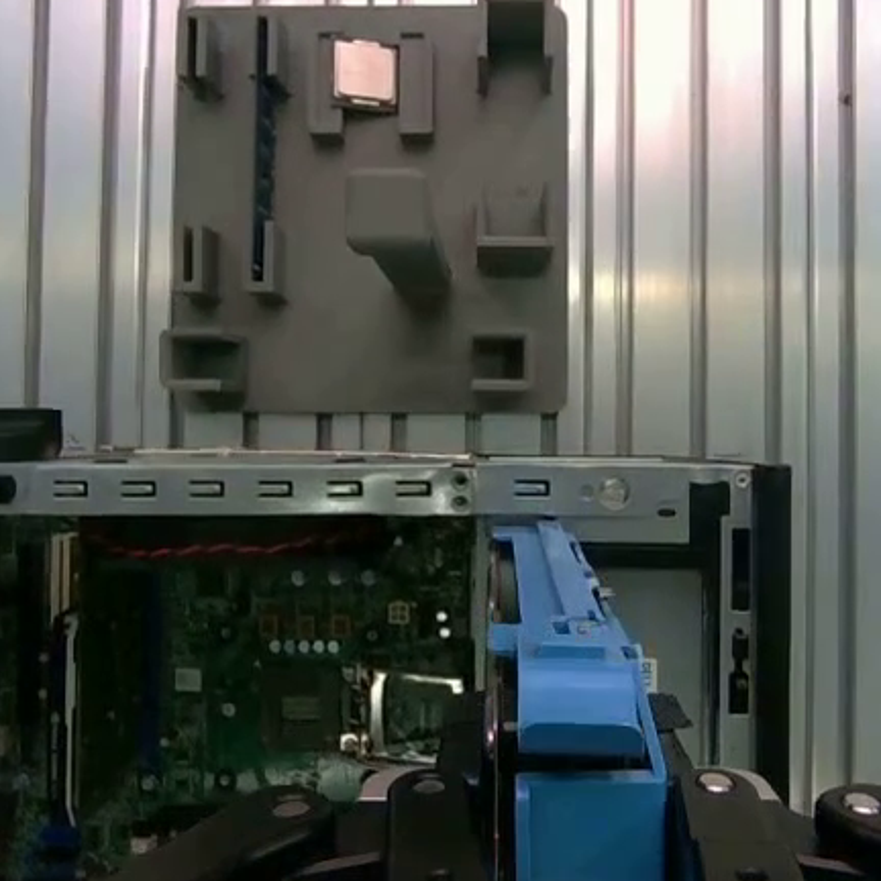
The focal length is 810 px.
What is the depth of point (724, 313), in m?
0.434
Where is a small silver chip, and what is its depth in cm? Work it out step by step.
Position in the image: (361, 62)
Edges: (365, 41), (365, 109)
Apparent size = 109 - 41 = 68 px
Real size ≈ 3.5 cm
Depth = focal length × real size / apparent size = 810 × 3.5 / 68 = 41.7 cm
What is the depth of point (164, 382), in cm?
39.1
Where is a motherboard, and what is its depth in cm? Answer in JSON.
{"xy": [198, 663], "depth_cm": 41.0}
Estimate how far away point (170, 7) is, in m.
0.439
